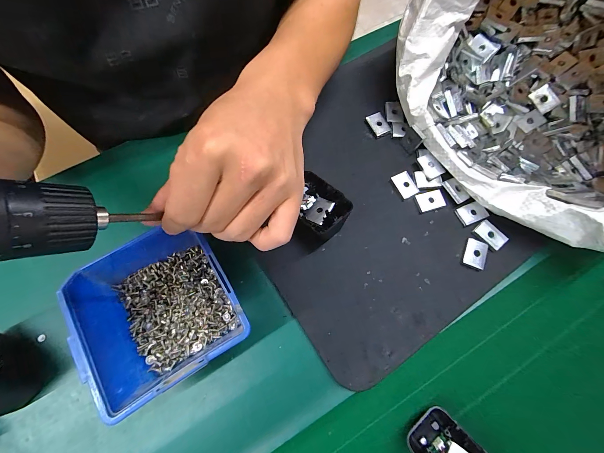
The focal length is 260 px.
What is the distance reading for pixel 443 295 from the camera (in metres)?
0.252

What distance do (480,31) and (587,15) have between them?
0.430ft

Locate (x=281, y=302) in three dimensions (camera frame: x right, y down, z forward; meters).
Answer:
(-0.020, 0.074, 0.254)

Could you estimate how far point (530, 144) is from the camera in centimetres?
29.2

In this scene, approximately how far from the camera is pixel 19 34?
0.171 meters

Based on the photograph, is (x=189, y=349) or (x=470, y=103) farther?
(x=470, y=103)

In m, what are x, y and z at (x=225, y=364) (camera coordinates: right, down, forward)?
(-0.069, 0.125, 0.239)

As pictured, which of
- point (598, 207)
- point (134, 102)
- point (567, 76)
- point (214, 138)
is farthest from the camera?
point (567, 76)

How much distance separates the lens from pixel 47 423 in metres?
0.225

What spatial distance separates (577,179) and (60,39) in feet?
1.527

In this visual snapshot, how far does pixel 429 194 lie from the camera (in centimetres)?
27.6

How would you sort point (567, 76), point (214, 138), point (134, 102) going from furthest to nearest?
point (567, 76) → point (134, 102) → point (214, 138)

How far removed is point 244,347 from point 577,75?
459 mm

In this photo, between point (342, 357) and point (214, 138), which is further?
point (342, 357)

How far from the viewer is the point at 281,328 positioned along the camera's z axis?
0.811 ft

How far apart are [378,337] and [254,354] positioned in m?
0.114

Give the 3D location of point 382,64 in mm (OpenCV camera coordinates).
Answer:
(106, -213, 346)

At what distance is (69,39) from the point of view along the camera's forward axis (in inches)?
7.19

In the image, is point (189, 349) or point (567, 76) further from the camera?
point (567, 76)

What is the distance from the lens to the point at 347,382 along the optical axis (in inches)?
8.98

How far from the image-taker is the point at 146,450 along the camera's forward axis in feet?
0.715

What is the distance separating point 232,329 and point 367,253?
0.146m

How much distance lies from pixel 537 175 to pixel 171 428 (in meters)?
0.421
